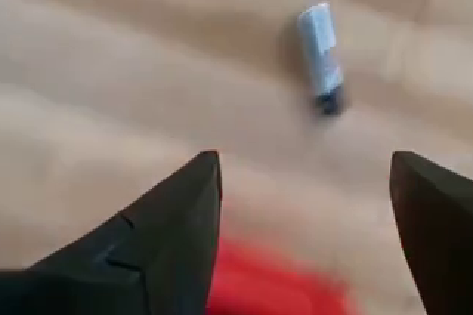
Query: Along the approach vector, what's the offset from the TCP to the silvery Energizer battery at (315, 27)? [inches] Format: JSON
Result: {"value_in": 4.7}
